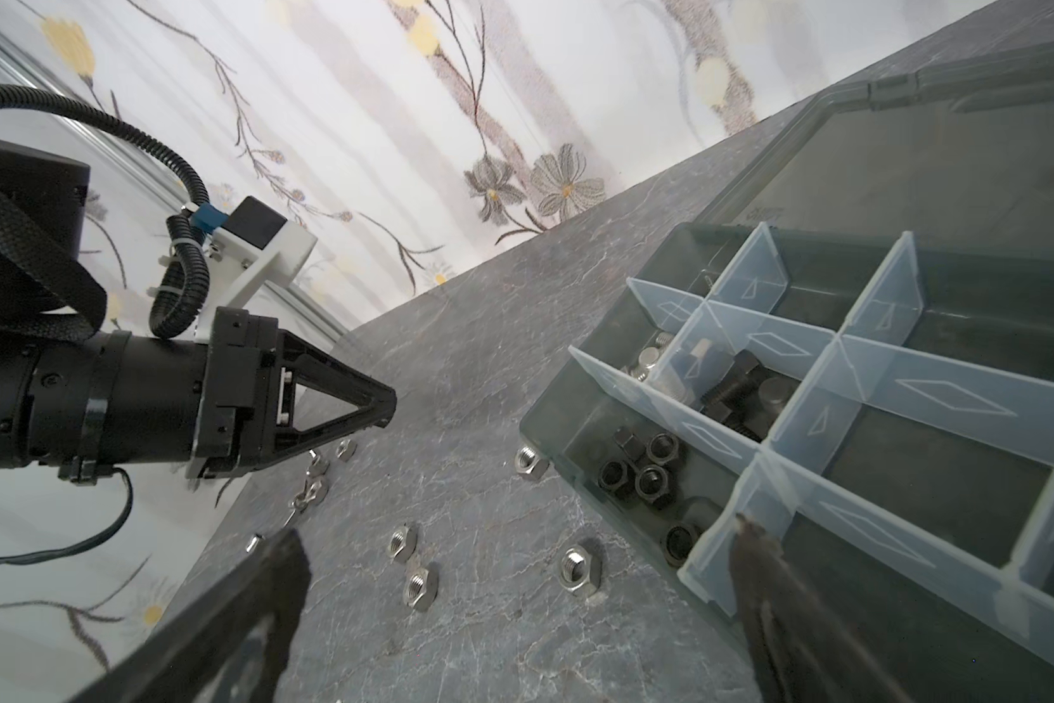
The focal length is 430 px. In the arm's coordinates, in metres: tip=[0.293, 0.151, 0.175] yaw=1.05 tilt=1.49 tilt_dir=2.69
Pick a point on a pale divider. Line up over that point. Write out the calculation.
Pale divider: pixel (713, 551)
Spot straight below the gripper: below the image
Offset right in the image ~ 0.015 m
Offset up in the image ~ 0.043 m
Image right, in the arm's axes = (cos(yaw), sin(yaw)) = (cos(1.05), sin(1.05)) = (0.498, 0.867)
Image up, in the arm's axes = (-sin(yaw), cos(yaw)) = (-0.867, 0.498)
Move = offset right * image right + offset up * image up = 0.015 * (0.498, 0.867) + 0.043 * (-0.867, 0.498) = (-0.030, 0.034) m
Goal = tip + move = (0.293, 0.151) + (-0.030, 0.034) = (0.263, 0.185) m
Length of the move = sqrt((-0.030)**2 + 0.034**2) = 0.045 m
Already lined up (within 0.02 m)? 0.045 >= 0.02, so no
